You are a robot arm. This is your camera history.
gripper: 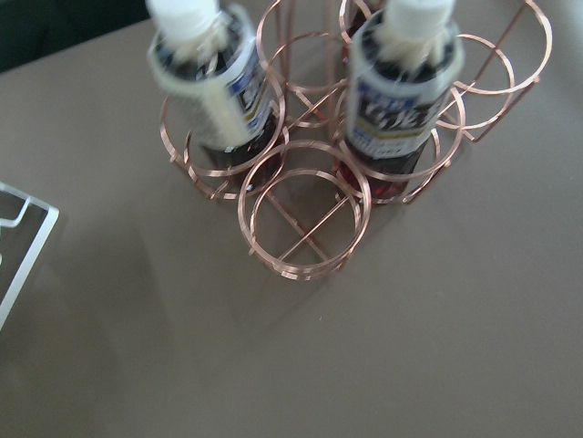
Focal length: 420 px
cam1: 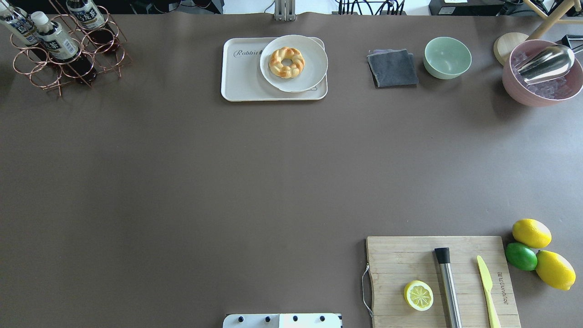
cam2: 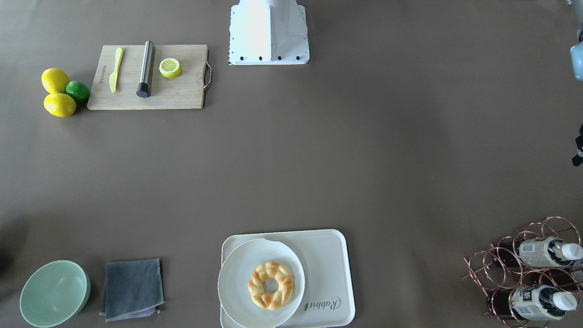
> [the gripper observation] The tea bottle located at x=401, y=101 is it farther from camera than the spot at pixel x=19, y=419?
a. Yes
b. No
b. No
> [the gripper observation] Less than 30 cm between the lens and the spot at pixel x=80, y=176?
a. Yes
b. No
b. No
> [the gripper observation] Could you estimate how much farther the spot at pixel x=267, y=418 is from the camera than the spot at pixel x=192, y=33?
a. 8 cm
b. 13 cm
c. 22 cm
b. 13 cm
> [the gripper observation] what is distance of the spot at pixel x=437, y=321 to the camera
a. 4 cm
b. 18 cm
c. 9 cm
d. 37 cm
d. 37 cm
